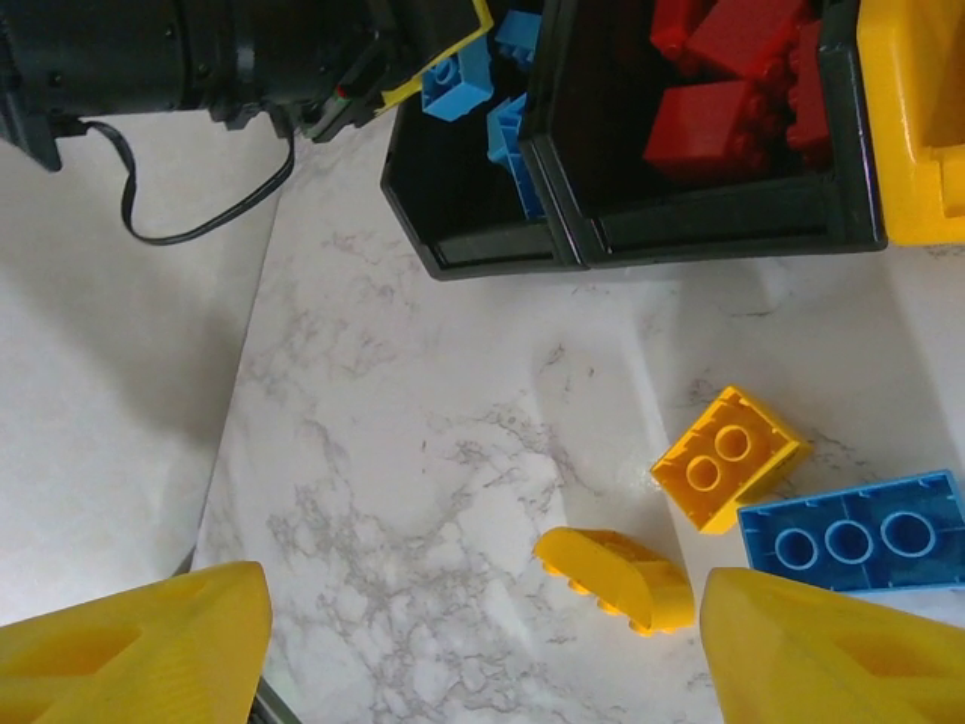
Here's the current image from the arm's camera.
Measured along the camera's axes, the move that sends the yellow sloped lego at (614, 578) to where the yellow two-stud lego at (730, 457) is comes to 40mm right, 48mm up and 12mm back.
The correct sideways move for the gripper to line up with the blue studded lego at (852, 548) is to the right.
